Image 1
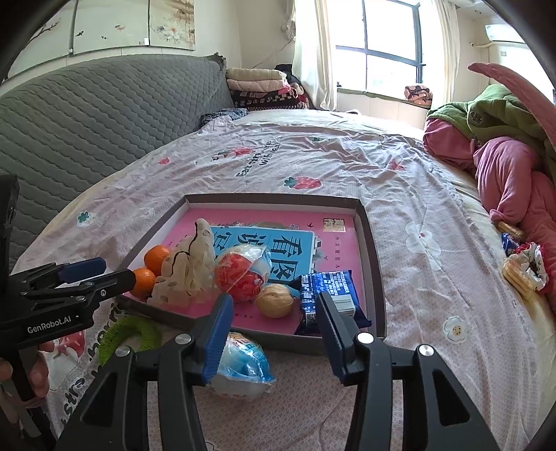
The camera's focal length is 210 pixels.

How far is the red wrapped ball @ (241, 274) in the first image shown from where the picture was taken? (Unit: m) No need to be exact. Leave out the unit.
0.18
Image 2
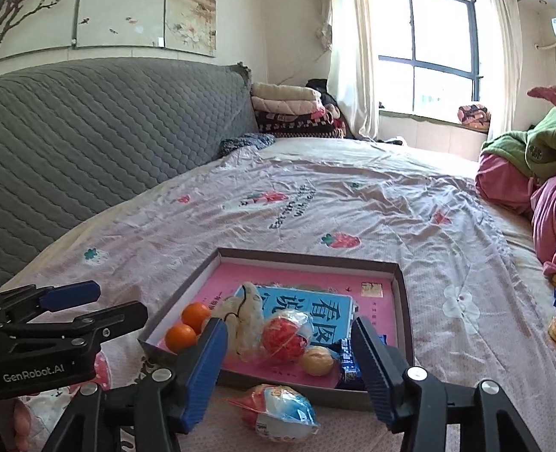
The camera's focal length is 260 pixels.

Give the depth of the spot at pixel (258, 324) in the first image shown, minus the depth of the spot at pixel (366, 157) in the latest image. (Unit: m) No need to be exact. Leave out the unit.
-1.02
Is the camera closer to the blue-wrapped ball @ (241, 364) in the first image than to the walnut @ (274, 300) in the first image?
Yes.
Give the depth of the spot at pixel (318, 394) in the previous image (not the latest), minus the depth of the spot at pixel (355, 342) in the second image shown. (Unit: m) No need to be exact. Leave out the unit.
0.03
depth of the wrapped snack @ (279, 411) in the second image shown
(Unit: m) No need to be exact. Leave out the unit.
0.16
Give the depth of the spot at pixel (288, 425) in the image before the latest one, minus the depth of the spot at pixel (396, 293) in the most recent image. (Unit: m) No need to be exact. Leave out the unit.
-0.22
